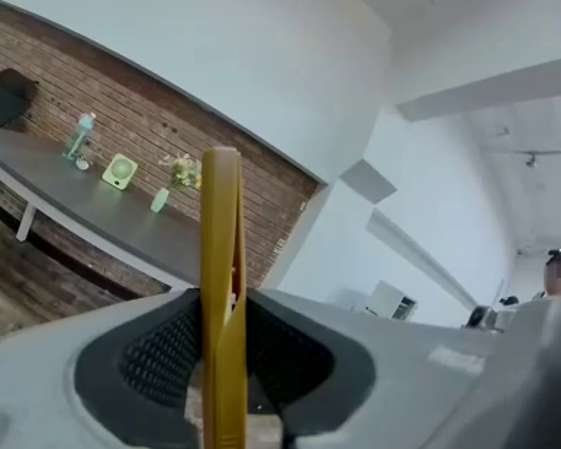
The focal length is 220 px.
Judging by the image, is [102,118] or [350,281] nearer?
[102,118]

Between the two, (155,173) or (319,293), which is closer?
(155,173)

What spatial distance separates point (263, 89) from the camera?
1216 mm

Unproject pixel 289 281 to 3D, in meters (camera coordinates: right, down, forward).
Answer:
(0.064, 0.383, 1.496)

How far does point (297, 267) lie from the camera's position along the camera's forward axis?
1499 millimetres

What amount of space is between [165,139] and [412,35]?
239.1cm

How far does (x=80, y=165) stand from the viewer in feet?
2.39

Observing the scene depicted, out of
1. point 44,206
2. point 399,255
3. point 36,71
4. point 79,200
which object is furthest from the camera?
point 399,255

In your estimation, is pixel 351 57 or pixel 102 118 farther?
pixel 351 57

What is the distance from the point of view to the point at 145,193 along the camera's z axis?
3.813 ft

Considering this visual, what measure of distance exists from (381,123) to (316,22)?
91.5cm

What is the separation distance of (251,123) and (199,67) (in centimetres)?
48.2

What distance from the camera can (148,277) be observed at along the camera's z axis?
1327mm

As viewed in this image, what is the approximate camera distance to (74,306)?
0.91m

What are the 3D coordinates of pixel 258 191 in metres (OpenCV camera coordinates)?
(-0.145, -0.222, 1.490)

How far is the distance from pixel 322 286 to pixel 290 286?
0.856 ft

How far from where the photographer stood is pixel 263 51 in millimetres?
1155

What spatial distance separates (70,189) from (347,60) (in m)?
1.94

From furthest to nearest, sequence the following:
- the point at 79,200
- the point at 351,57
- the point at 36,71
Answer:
the point at 351,57
the point at 36,71
the point at 79,200

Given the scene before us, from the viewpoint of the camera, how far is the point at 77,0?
21.25 inches

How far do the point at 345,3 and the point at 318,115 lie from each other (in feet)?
3.78

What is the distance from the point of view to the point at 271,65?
1.20 m

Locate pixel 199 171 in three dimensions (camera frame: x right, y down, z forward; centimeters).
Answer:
(-38.5, -25.0, 97.3)
